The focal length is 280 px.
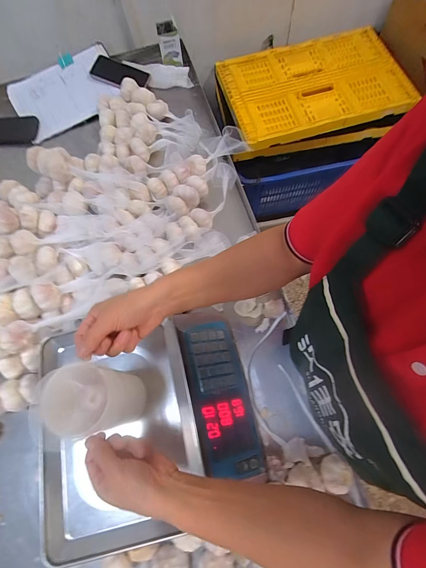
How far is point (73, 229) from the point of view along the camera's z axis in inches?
23.88

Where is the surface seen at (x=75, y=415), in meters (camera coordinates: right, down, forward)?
(-0.163, 0.156, 0.329)

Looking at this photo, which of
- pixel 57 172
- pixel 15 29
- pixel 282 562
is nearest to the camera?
pixel 282 562

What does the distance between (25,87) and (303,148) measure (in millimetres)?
884

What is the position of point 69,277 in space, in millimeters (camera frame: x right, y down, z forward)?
(-300, -12, 592)

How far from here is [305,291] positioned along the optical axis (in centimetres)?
56.7

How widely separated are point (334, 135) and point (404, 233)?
92.7cm

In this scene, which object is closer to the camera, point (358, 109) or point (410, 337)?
point (410, 337)

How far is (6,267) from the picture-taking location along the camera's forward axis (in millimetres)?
552

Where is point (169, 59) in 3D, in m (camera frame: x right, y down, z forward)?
(-0.124, -0.644, 0.843)

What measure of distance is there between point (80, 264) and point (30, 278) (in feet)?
0.31

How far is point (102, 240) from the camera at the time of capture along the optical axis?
59.3 centimetres

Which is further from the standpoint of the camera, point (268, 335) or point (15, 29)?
point (15, 29)

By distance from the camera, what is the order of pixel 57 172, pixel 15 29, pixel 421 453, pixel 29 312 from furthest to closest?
pixel 15 29, pixel 57 172, pixel 29 312, pixel 421 453

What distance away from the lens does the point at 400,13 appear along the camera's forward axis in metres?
0.99

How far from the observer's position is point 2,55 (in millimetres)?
1000

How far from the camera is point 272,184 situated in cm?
108.7

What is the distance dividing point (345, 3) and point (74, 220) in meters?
1.31

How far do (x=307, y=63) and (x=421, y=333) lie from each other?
1165mm

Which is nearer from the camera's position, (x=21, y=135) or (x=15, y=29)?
(x=21, y=135)

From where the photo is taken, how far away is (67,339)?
490 mm

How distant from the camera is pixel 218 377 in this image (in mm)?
505

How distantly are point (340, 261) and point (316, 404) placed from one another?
217 millimetres
